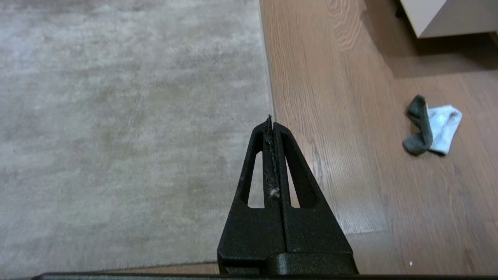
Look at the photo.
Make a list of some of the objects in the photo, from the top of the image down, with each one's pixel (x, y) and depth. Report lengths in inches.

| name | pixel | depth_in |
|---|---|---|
| white cabinet | [427, 18] | 28.6 |
| gray rug | [126, 126] | 31.5 |

